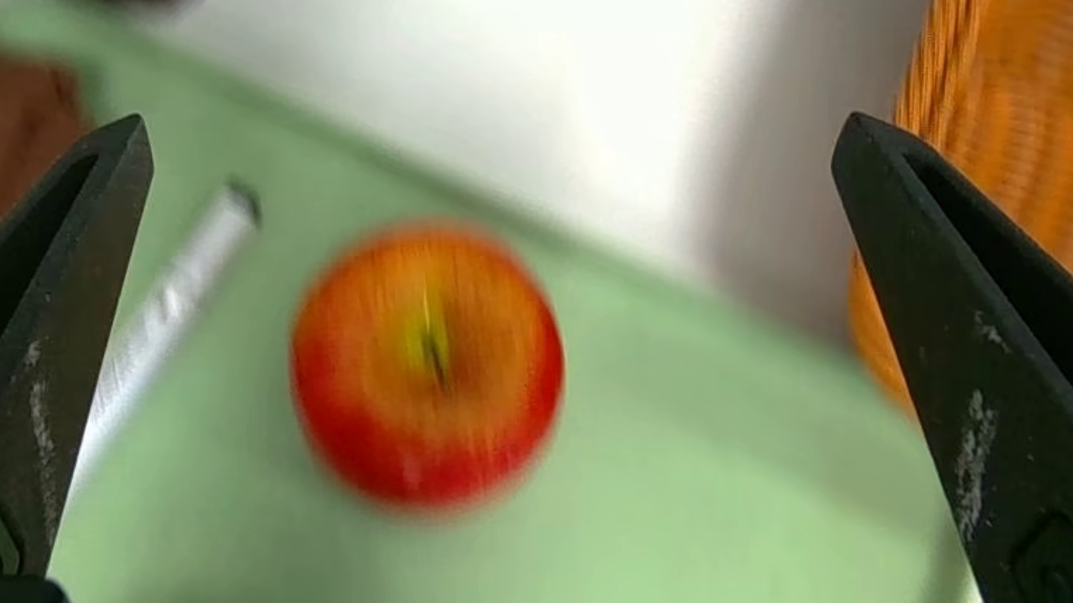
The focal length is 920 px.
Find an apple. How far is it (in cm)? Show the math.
Position in the image: (424, 341)
Edges: (427, 226), (427, 506)
Size in pixels = 506 - 226 = 280 px
True size ≈ 7.7 cm
Depth = focal length × true size / size in pixels = 920 × 7.7 / 280 = 25.3 cm
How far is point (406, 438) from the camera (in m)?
0.231
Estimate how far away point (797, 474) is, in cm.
30.1
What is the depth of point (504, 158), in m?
0.341
